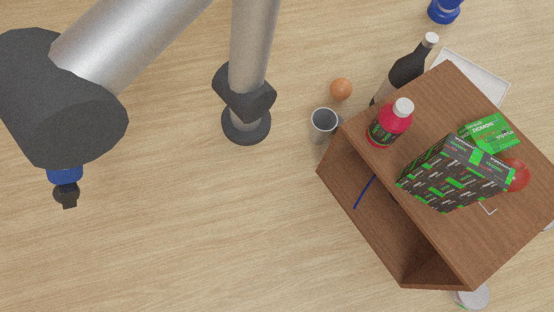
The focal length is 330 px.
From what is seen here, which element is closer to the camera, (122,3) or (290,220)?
(122,3)

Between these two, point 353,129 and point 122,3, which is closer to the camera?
point 122,3

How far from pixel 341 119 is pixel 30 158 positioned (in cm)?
72.9

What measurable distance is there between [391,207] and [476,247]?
303 mm

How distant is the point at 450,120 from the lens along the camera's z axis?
0.65 meters

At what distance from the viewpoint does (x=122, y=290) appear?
761 millimetres

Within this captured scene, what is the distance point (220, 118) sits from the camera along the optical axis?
0.94 meters

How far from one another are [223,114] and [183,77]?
0.631 ft

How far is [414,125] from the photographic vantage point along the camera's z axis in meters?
0.64

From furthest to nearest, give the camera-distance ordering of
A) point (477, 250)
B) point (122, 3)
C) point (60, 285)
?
point (60, 285) > point (477, 250) > point (122, 3)

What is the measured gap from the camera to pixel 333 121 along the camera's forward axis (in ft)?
2.80

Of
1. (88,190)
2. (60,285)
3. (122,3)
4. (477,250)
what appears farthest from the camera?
(88,190)

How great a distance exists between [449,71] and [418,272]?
1.533ft

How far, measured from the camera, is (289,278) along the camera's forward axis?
0.79 m

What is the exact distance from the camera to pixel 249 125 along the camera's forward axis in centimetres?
85.8

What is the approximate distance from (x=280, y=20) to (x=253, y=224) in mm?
671

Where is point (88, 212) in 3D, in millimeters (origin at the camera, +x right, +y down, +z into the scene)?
(-474, 141, 820)

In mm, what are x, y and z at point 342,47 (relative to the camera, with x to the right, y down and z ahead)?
(213, -349, 1051)

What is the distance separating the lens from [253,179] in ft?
2.88

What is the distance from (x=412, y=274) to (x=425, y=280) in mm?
103

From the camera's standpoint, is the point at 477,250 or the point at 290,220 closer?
the point at 477,250

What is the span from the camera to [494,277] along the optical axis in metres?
0.82

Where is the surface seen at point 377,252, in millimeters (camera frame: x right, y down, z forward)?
(252, 241, 815)
